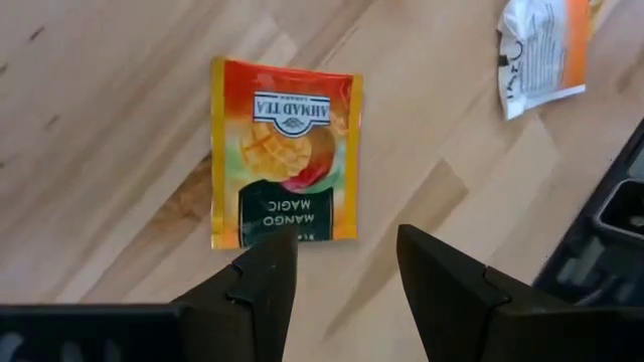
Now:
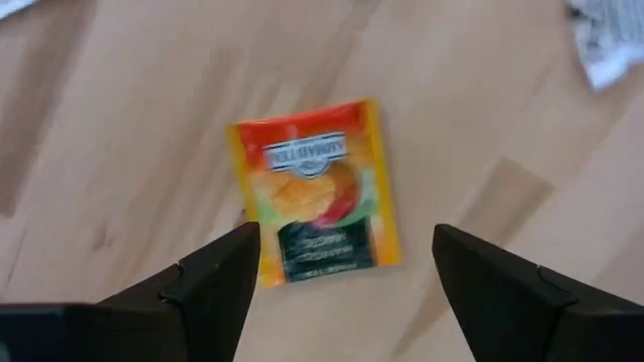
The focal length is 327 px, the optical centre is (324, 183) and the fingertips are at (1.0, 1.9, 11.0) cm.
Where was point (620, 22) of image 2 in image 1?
[523, 77]
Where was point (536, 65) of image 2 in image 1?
[474, 90]
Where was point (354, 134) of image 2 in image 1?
[338, 104]
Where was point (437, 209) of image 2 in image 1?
[388, 194]
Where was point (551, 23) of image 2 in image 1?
[486, 63]
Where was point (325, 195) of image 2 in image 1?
[300, 158]
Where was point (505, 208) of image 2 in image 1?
[436, 202]
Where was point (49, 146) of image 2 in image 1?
out of view
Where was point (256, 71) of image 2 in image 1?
[258, 11]
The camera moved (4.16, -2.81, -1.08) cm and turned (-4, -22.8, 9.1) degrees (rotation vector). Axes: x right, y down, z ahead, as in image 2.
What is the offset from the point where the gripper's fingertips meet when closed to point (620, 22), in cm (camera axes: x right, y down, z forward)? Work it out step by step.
Same point in image 1: (523, 77)
Lens distortion: small
Without the rotation = (523, 77) rotated by (4, 22.8, -9.1) degrees = (753, -63)
Disparity in x = 753 − 620 = 133 px
Pixels from centre = 753 − 324 = 429 px
Depth = (focal length × move right − pixels from centre × move ahead) / disparity = (327 × 4.16 − 429 × (-1.08)) / 133 = (1360.32 − (-463.32)) / 133 = 1823.64 / 133 = 13.7 cm
Right of the camera = (x − centre x) × depth / focal length = (620 − 324) × 13.7 / 327 = 12.4 cm
Down from the camera = (y − centre y) × depth / focal length = (22 − 183) × 13.7 / 327 = -6.7 cm
From the fingertips = (right, down, depth) − fingertips = (12.4, -6.7, 13.7) − (1.0, 1.9, 11.0) = (11.4, -8.6, 2.7) cm
Between the fingers? no
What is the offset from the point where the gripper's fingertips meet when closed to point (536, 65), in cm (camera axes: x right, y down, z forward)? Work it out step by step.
Same point in image 1: (474, 90)
Lens distortion: small
Without the rotation = (474, 90) rotated by (4, 22.8, -9.1) degrees = (660, -16)
Disparity in x = 660 − 536 = 124 px
Pixels from centre = 660 − 324 = 336 px
Depth = (focal length × move right − pixels from centre × move ahead) / disparity = (327 × 4.16 − 336 × (-1.08)) / 124 = (1360.32 − (-362.88)) / 124 = 1723.2 / 124 = 13.9 cm
Right of the camera ≈ 9.2 cm
Down from the camera ≈ -5.1 cm
From the fingertips = (right, down, depth) − fingertips = (9.2, -5.1, 13.9) − (1.0, 1.9, 11.0) = (8.2, -7.0, 2.9) cm
Between the fingers? no
